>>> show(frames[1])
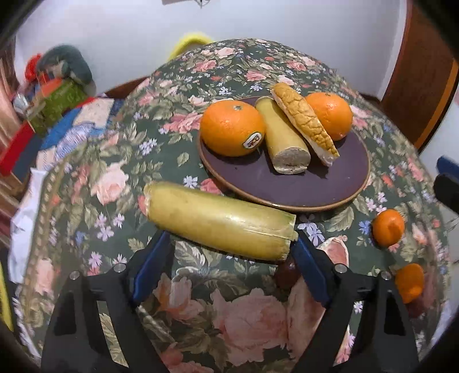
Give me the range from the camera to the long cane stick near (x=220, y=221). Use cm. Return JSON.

{"result_cm": 10.8}

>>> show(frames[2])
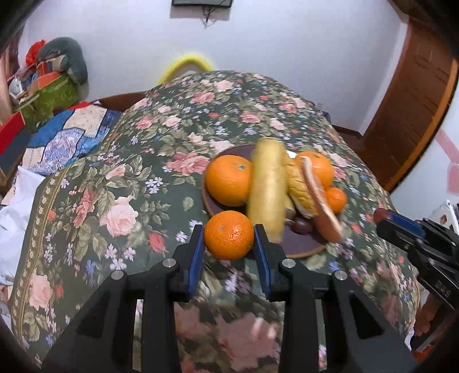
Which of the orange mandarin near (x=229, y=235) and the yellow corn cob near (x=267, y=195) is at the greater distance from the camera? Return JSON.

{"result": "yellow corn cob"}

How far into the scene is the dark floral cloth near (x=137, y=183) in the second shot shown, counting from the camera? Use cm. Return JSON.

{"result_cm": 19.4}

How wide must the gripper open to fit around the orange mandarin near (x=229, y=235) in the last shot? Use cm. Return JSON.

{"result_cm": 3.1}

